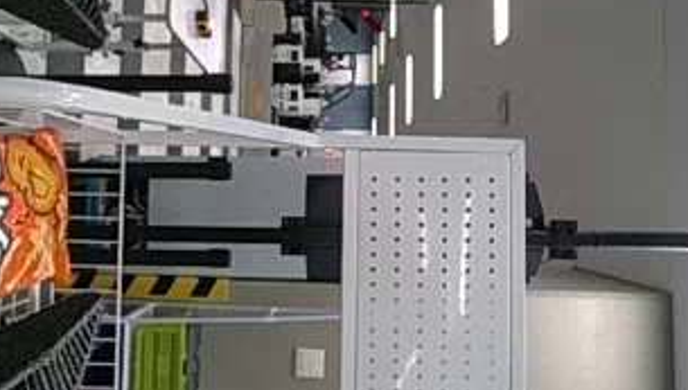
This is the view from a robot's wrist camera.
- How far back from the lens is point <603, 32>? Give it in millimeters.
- 2703 millimeters.
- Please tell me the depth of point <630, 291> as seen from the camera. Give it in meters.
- 2.253 meters.
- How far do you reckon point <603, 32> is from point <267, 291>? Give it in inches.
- 87.8 inches.
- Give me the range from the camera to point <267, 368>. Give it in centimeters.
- 218.3 centimeters.
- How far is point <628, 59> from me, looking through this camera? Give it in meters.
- 2.508 meters.
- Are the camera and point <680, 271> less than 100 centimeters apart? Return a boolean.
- False
